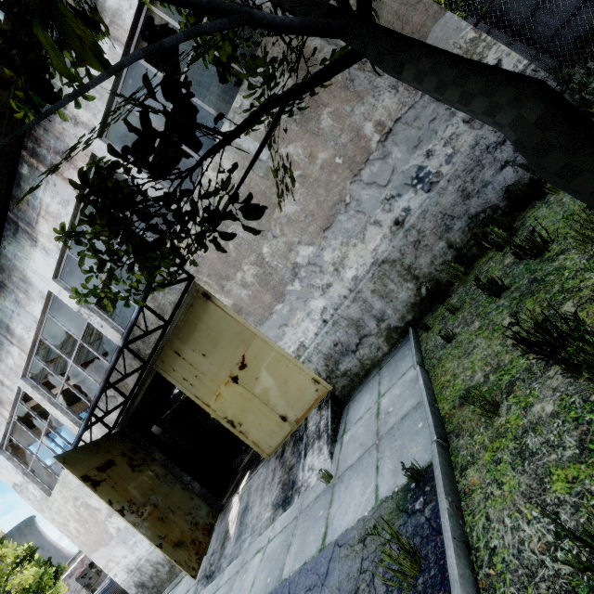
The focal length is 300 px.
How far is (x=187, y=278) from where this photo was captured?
261 inches

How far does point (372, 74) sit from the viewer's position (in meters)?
4.98

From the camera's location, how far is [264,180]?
5.91m

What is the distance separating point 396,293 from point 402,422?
2634 millimetres

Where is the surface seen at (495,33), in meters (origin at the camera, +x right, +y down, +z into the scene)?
(7.13, -9.46, 10.68)

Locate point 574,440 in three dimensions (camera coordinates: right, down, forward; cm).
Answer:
(171, 88, 183)

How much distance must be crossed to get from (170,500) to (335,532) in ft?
19.8

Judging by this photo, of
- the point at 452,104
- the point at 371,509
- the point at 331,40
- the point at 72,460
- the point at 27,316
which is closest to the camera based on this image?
the point at 452,104

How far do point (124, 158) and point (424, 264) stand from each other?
4862 mm

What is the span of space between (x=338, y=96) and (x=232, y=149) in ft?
7.28

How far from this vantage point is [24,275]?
8.40 metres

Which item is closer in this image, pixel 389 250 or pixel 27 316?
pixel 389 250

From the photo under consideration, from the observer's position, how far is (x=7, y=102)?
666 centimetres

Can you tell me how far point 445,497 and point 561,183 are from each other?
2.42m

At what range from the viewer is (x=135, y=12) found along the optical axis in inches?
229

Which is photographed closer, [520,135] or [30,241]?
[520,135]

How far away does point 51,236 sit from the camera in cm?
777

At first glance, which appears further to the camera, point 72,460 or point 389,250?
point 72,460

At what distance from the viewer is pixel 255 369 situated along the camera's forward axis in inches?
277

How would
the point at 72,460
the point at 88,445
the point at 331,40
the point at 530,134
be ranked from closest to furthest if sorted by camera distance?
1. the point at 530,134
2. the point at 331,40
3. the point at 72,460
4. the point at 88,445

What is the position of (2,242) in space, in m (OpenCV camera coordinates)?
(-8.26, -1.52, 8.32)

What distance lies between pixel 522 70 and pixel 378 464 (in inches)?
237

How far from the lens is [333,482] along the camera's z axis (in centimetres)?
442
